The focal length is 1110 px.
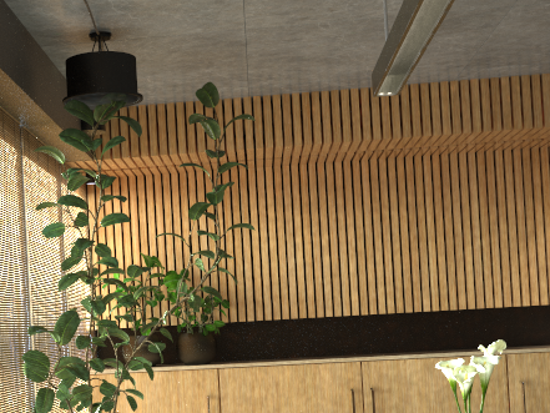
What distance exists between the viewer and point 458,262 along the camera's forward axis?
10.4 meters

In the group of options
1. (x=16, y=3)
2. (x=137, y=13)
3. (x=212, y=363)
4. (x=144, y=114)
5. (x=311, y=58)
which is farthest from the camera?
(x=212, y=363)

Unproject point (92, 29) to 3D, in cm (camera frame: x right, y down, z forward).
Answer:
(-114, -111, 697)

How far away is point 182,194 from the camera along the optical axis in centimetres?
1042

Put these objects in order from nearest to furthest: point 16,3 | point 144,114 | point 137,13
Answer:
1. point 16,3
2. point 137,13
3. point 144,114

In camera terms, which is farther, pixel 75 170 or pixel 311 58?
pixel 311 58

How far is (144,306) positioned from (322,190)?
6.56 feet

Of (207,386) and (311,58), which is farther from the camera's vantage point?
(207,386)

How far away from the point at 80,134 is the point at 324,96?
280 centimetres

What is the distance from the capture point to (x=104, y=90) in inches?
268

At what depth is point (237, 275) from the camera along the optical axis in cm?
1034

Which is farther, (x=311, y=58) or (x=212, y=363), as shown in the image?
(x=212, y=363)

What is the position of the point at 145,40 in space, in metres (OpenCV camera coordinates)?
(-0.85, -1.09, 7.34)

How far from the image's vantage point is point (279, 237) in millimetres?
10387

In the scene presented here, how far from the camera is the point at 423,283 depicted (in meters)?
10.3

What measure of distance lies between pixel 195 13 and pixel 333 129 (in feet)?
9.02

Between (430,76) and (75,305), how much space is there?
347 centimetres

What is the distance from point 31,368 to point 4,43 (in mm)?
2246

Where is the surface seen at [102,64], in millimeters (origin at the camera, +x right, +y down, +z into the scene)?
(-1062, -877, 6855)

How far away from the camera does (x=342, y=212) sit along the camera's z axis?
10.4 metres

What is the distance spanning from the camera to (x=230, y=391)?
962cm

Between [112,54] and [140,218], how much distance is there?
366cm

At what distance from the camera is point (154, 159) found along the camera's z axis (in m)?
9.48
